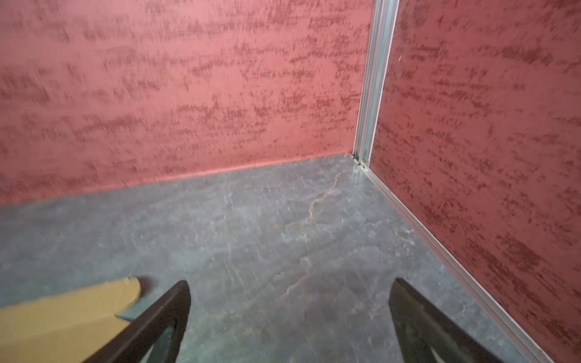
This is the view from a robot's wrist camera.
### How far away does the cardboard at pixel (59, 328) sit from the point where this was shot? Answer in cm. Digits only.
23.0

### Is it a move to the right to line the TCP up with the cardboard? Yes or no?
No.

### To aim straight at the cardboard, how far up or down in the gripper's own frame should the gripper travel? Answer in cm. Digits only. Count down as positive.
+16.0

